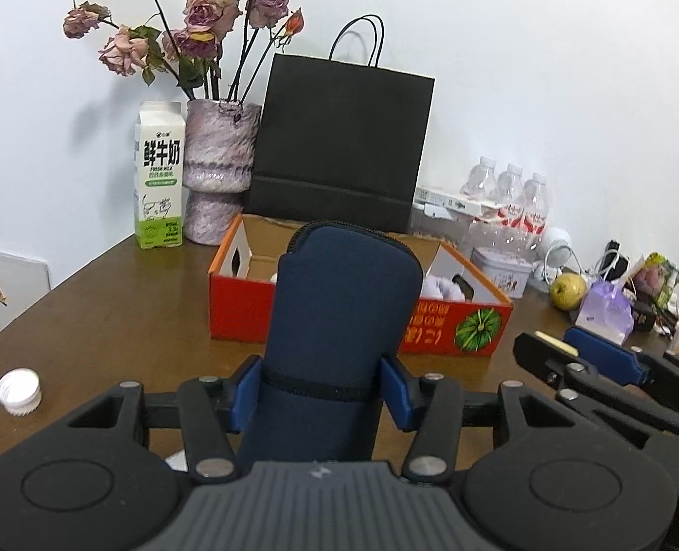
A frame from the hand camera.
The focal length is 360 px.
By my estimate, the black paper bag near (343, 142) is 535 mm from the camera.
Along the camera's viewing axis, the red cardboard box near (246, 308) is 341 mm out.
Seen from the camera, the desk near (96, 337) lies further off than the navy zip pouch near (338, 308) by about 167 mm.
Comparing how far the spot at (49, 419) and the spot at (465, 135) are from the camera, the farther is the spot at (465, 135).
A string stretched from the desk near (96, 337) to the black paper bag near (343, 142) would measure 435 mm.
Seen from the camera, of the spot at (598, 68) and the spot at (287, 377) the further one is the spot at (598, 68).
Checking the spot at (201, 327) against the spot at (246, 204), the one with less depth is the spot at (201, 327).
The estimated depth of the spot at (575, 53) from the camera is 553 mm.
